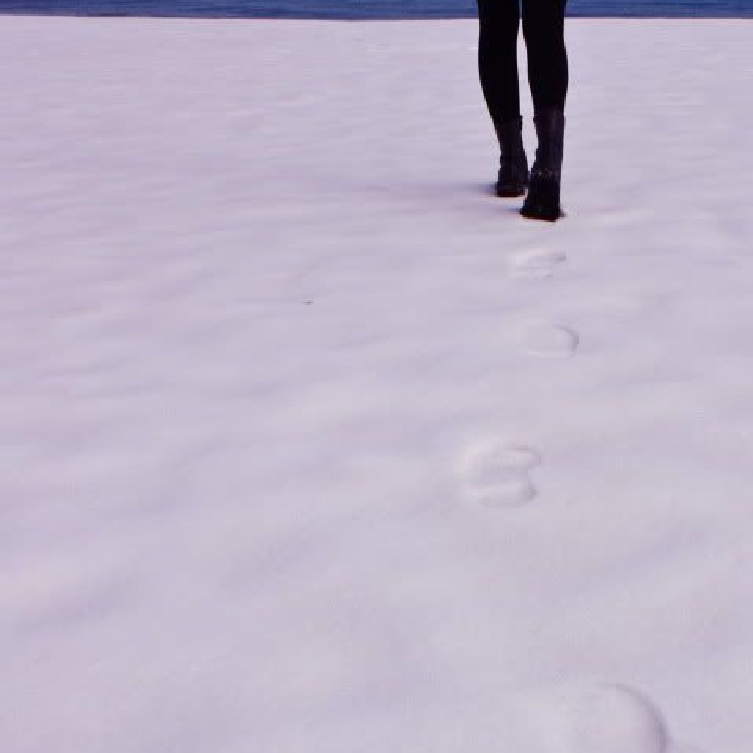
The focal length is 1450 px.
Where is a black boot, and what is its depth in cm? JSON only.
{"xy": [547, 167], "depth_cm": 355.6}
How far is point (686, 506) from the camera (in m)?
2.222
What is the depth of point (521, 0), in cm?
357.9
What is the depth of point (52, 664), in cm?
196.5
